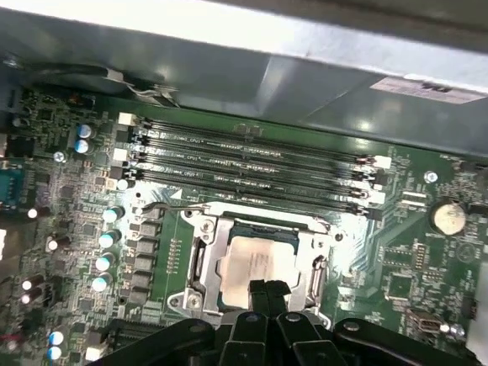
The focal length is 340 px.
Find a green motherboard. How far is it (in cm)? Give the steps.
Position in the image: (395, 212)
Endpoints: (37, 225), (480, 255)
Apparent size = sqrt((480 - 37)**2 + (255 - 225)**2) = 444 px
Real size ~ 27.9 cm
Distance = focal length * real size / apparent size = 340 * 27.9 / 444 = 21.4 cm
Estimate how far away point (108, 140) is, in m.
0.202
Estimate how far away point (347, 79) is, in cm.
10.0
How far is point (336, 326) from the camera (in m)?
0.109
